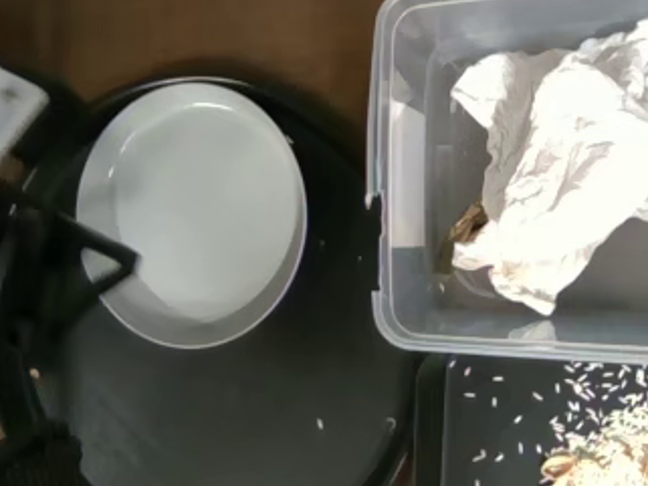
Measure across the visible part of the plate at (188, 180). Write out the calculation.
Actual size ≈ 18.8 cm
Opposite edges: (155, 89), (234, 337)
Size in pixels = √((234 − 155)² + (337 − 89)²) = 260 px
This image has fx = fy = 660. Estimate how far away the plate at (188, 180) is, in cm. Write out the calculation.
Depth = focal length × actual size ÷ size in pixels = 660 × 18.8 ÷ 260 = 47.7 cm
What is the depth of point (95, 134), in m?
0.506
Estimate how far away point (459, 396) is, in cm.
42.3
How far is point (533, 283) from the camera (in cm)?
37.7
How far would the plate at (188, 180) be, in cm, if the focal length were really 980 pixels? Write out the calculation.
Depth = focal length × actual size ÷ size in pixels = 980 × 18.8 ÷ 260 = 70.9 cm
